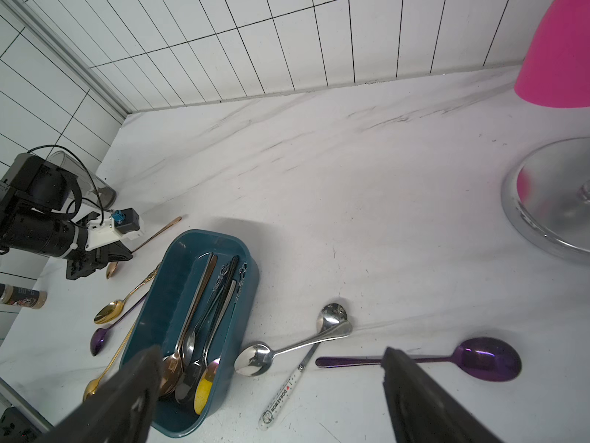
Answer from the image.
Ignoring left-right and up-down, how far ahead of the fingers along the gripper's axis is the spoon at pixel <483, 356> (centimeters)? around 10.9cm
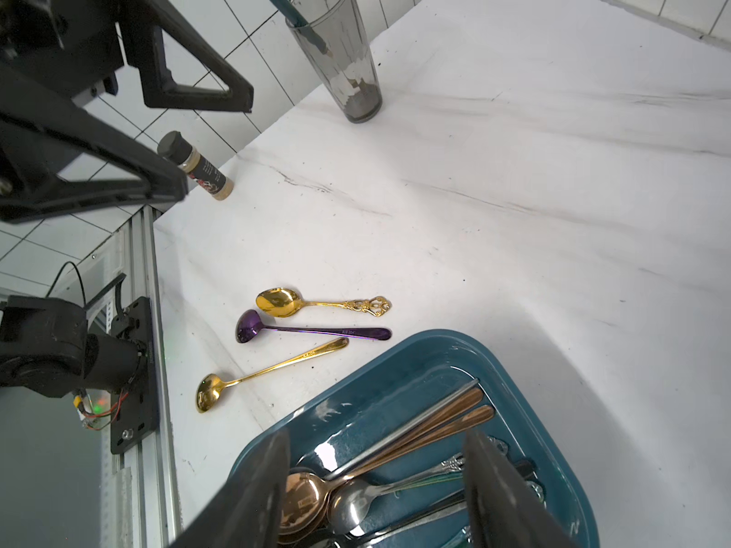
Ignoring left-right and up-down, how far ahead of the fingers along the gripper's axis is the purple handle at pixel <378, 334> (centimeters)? around 19.4cm
